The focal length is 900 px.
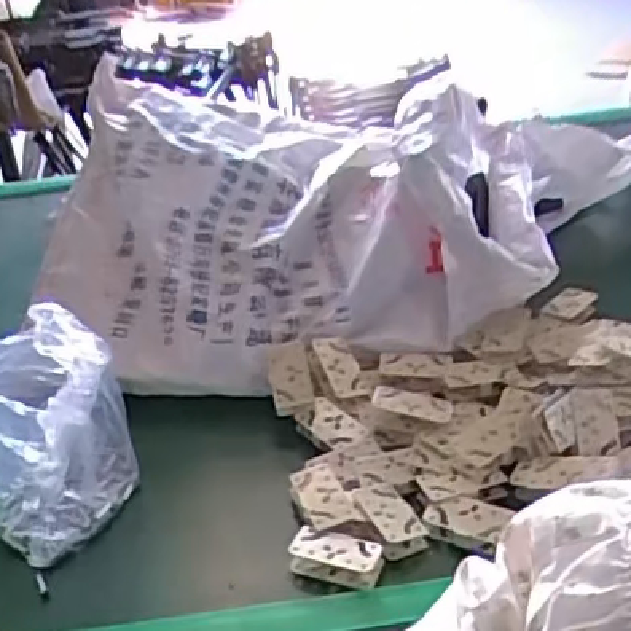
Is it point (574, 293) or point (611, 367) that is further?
point (574, 293)

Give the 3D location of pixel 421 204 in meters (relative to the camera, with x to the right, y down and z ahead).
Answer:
(0.124, -0.130, 1.073)

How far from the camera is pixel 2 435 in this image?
78.4 cm

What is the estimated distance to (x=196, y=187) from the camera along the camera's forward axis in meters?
1.11

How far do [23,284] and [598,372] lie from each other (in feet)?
3.03

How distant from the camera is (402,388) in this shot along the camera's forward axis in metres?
0.96

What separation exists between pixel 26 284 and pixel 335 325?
25.57 inches

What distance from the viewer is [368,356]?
101.0 centimetres

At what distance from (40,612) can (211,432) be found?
0.28 meters

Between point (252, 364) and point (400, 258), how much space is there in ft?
0.75

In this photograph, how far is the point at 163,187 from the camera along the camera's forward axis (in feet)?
3.68

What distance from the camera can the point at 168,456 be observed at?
3.221ft

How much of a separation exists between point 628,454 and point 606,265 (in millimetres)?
560

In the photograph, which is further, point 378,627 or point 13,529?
point 13,529

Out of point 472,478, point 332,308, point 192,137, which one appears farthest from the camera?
point 192,137

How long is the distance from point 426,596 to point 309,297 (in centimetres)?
41.7

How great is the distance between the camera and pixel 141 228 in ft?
3.67

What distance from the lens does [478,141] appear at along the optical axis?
1285mm

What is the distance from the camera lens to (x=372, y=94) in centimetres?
239.2

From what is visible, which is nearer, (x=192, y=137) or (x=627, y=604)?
(x=627, y=604)

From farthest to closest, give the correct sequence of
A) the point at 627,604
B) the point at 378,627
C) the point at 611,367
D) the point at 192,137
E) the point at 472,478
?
the point at 192,137, the point at 611,367, the point at 472,478, the point at 378,627, the point at 627,604

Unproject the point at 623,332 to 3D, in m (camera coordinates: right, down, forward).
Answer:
(0.337, 0.019, 0.997)

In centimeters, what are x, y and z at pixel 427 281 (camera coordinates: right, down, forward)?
(12.9, -3.9, 104.1)
